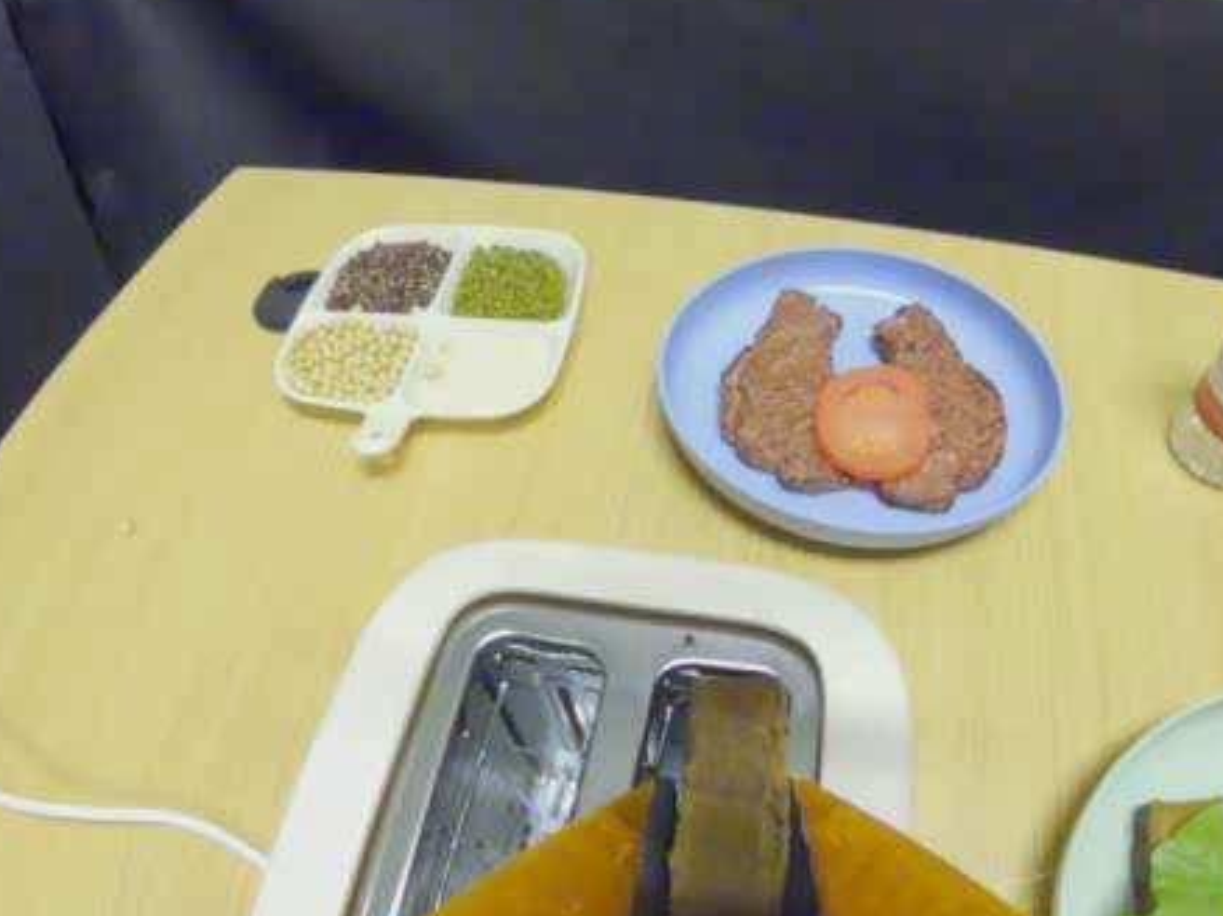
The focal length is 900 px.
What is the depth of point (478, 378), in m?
0.435
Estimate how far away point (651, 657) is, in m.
0.184
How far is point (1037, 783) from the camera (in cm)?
31.4
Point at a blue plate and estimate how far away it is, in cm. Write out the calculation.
Position in the image: (861, 280)
Endpoints: (660, 399), (1065, 399)
Span in the image = 1065 - 660 = 405 px
True span ≈ 21.1 cm
Depth = focal length * true span / span in the image = 900 * 21.1 / 405 = 46.9 cm
